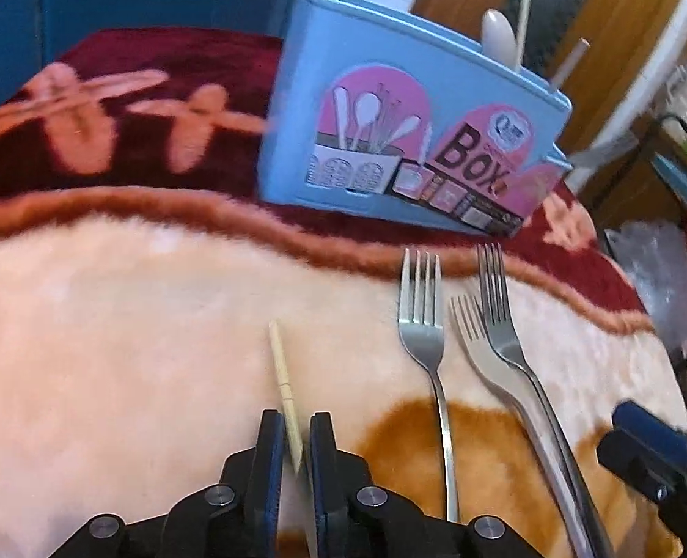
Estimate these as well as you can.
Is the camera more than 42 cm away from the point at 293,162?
no
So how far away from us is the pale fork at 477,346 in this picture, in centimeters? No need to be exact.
17 cm
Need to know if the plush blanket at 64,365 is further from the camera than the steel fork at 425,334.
no
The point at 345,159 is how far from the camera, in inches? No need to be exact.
7 in
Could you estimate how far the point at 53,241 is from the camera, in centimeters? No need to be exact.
13 cm
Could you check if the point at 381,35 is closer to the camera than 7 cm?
no
